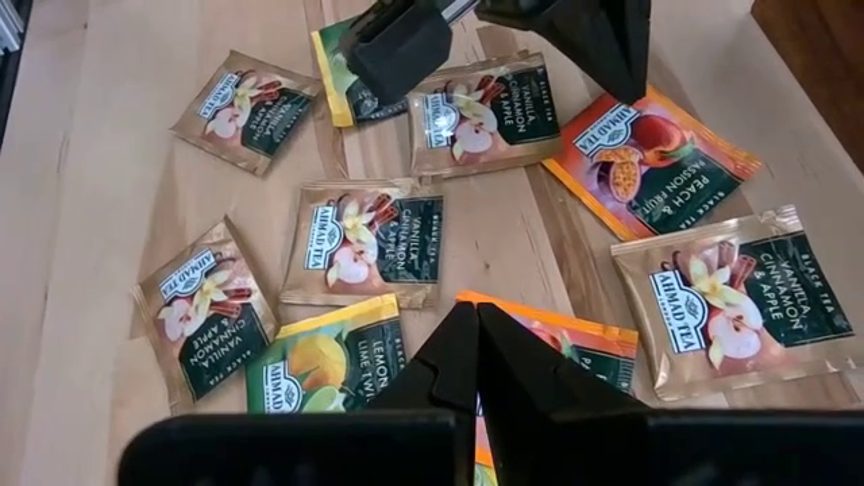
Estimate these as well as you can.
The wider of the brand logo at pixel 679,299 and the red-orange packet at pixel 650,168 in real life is the red-orange packet.
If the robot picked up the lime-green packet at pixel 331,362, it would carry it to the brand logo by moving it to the right in the frame.
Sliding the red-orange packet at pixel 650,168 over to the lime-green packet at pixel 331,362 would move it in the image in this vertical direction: down.
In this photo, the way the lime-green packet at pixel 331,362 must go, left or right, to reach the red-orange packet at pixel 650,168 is right.
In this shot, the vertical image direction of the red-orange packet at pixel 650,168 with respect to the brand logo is up.
